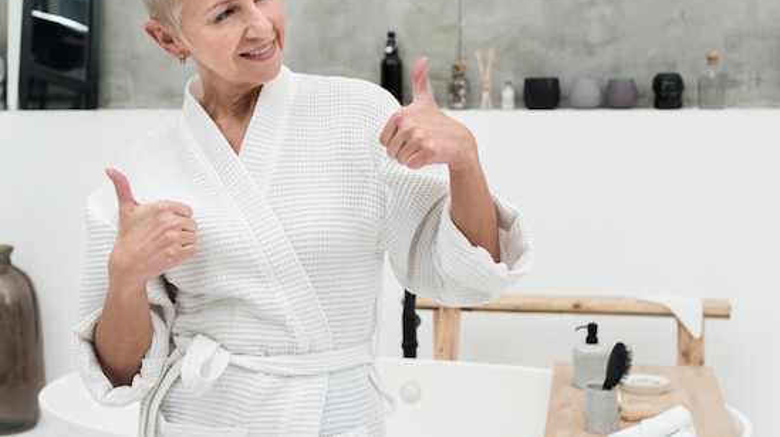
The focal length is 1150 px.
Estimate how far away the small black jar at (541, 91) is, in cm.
378.9
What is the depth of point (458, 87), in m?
3.88
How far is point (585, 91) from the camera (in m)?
3.78
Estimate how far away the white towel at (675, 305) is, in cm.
342.8
